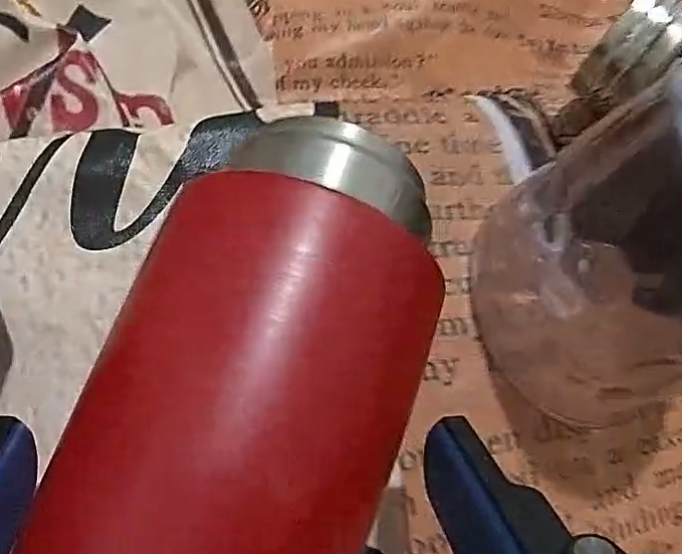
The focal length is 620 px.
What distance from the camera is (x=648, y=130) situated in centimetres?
11.1

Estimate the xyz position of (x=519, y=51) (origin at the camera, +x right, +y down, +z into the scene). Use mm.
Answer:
(114, -135, 352)

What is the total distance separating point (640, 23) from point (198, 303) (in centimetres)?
15.4

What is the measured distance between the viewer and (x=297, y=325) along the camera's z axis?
100mm

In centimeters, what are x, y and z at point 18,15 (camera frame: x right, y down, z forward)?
(-13.9, -11.8, 23.0)

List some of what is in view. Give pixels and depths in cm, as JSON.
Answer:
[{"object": "red cup", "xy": [221, 453], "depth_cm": 9.0}, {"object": "newspaper cloth", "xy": [131, 41], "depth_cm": 27.7}]

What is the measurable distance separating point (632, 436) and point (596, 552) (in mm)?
105

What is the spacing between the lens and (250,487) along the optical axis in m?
0.091

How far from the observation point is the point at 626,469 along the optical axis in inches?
6.46

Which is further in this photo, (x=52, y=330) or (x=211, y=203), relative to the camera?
(x=52, y=330)

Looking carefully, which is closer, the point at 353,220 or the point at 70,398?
the point at 353,220

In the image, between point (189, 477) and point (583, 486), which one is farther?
point (583, 486)

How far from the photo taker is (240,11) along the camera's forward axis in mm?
313

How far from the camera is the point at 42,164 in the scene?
0.161 m

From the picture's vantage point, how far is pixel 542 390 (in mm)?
158

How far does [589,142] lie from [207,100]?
0.212 metres

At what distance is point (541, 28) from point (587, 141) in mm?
267

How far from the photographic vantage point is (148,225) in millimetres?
162
